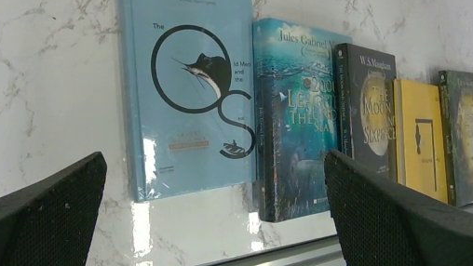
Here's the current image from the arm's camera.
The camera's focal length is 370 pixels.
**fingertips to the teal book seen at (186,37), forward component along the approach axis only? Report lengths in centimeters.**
21.2 cm in the pointing direction.

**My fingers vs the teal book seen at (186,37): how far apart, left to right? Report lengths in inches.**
About 1.1 in left.

